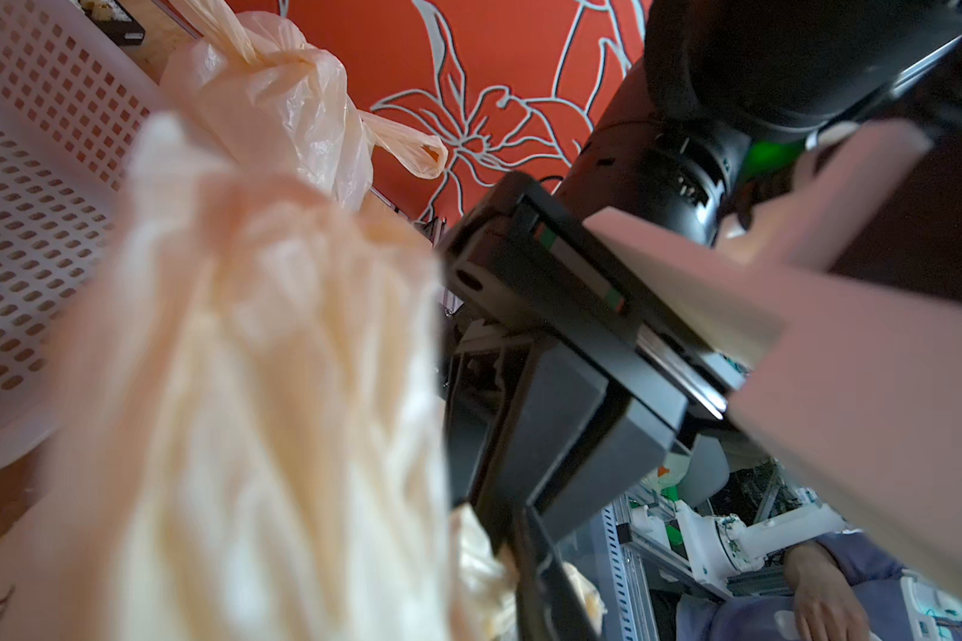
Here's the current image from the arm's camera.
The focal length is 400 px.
From the fingertips, the distance to the plastic bag at [253, 84] comes to 14 in.
